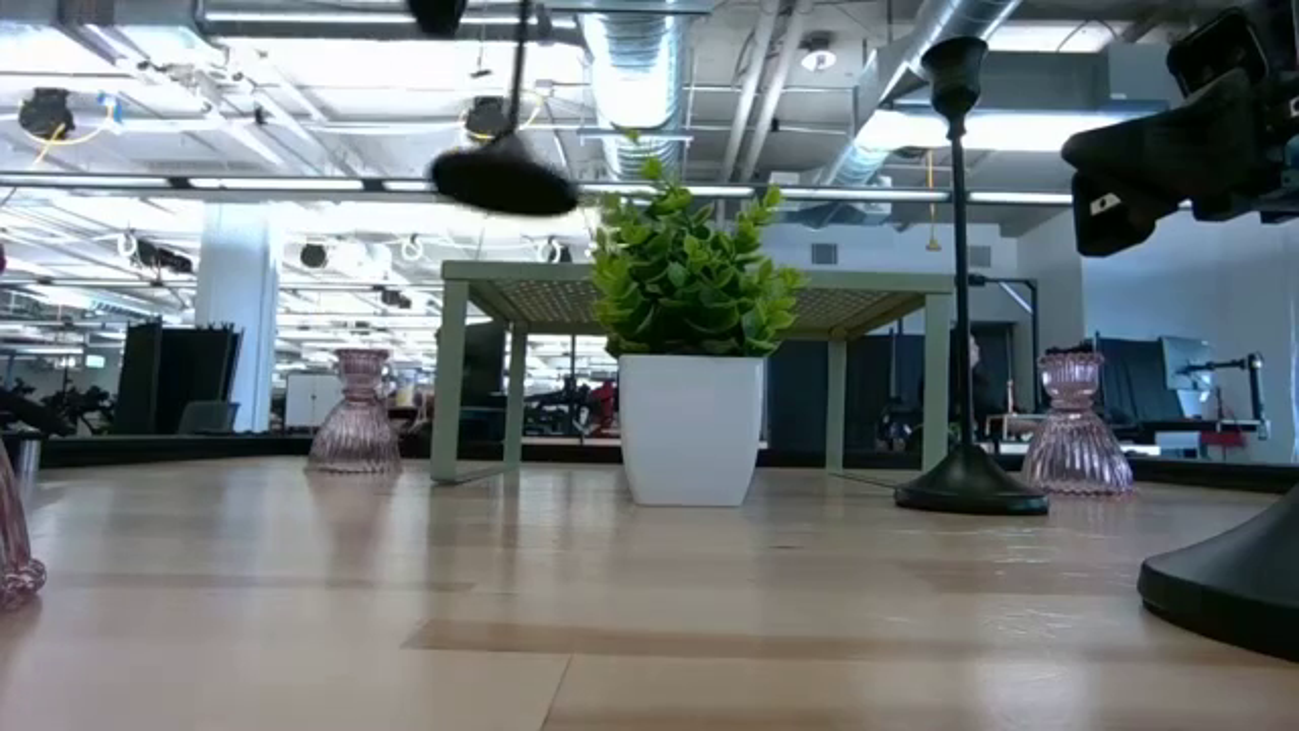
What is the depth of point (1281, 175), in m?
0.335
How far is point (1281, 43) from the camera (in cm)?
34.1
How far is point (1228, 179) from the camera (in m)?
0.329
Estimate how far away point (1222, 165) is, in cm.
33.3
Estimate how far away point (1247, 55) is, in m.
0.353
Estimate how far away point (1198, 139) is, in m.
0.345
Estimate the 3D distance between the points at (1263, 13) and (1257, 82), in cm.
3.4
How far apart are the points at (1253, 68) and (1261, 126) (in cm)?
5.4
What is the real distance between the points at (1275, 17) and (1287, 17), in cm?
0.6
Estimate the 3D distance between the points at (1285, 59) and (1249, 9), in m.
0.032
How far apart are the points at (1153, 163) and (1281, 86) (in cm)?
7.2
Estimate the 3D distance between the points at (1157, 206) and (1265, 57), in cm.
8.5
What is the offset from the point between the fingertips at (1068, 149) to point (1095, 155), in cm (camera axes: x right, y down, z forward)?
1.0, 0.5, -0.7
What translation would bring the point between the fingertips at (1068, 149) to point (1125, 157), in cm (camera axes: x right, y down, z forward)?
2.3, 0.7, -1.0
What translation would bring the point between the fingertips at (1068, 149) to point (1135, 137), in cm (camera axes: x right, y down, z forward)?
2.9, -0.3, -1.0
